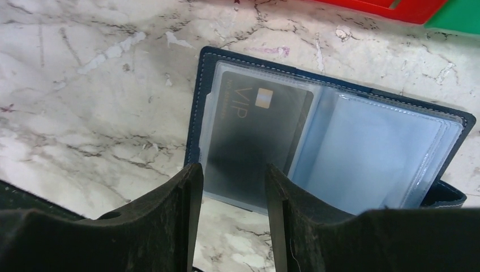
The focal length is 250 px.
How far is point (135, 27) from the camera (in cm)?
15.3
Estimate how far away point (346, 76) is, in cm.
14.1
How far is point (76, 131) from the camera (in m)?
0.19
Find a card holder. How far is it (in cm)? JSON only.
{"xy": [362, 143], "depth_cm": 13.7}
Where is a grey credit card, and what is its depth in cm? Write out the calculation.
Pixel: (262, 106)
Endpoints: (213, 127), (295, 151)
Size in pixels = sqrt((295 - 213)^2 + (151 - 127)^2) = 85 px
Actual size: about 5.3 cm
Depth = focal length * actual size / size in pixels = 250 * 5.3 / 85 = 15.6 cm
